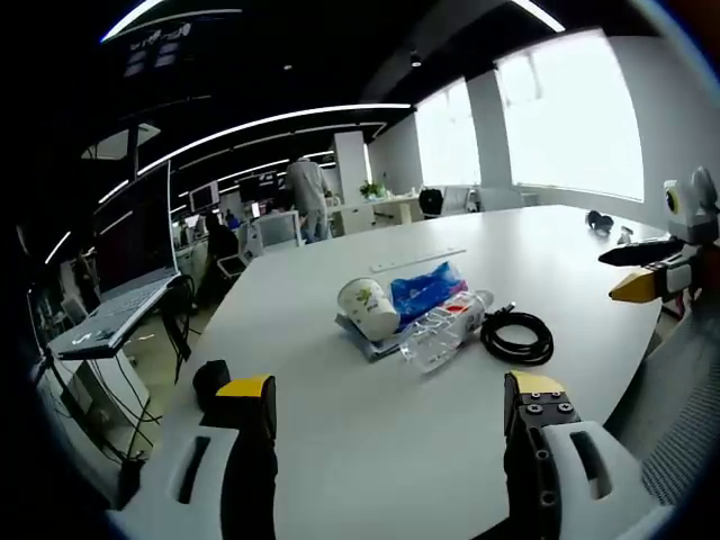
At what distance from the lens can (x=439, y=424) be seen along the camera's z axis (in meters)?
0.20

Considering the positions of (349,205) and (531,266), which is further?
(349,205)

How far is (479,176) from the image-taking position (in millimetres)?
3050

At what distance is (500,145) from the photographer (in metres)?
2.47

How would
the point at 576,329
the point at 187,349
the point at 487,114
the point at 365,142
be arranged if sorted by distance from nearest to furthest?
the point at 576,329 → the point at 187,349 → the point at 487,114 → the point at 365,142

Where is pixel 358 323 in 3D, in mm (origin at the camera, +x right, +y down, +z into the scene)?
(-34, 64, 324)

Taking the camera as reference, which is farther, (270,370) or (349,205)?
(349,205)

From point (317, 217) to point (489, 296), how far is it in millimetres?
2569

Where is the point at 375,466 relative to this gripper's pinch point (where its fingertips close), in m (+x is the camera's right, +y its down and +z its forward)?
(-0.005, 0.117, 0.038)

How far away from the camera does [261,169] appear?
15.415ft

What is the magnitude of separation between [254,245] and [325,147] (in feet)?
14.61

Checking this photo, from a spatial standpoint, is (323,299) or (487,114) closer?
(323,299)

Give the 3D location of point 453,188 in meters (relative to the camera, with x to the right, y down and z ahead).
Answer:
(0.793, -0.995, 2.457)

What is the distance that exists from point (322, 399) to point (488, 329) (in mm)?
240

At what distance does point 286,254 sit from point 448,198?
205.4 cm

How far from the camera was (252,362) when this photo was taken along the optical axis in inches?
12.49

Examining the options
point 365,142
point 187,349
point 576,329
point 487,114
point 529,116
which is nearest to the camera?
point 576,329

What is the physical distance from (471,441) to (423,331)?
143 mm

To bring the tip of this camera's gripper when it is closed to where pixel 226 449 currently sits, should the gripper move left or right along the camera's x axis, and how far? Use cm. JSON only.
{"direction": "left", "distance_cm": 4.8}

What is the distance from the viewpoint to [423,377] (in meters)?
0.26

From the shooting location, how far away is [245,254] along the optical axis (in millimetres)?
2348

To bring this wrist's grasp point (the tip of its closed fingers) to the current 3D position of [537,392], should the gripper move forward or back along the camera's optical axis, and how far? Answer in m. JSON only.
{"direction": "back", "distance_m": 0.047}

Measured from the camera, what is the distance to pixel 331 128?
15.332 ft

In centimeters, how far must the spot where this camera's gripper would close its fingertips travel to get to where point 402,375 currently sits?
16.5

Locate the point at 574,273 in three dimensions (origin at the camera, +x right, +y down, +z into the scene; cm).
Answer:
(45.6, -0.8, 43.4)

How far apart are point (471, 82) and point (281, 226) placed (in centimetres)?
324.0

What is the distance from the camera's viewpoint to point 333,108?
3.37 metres
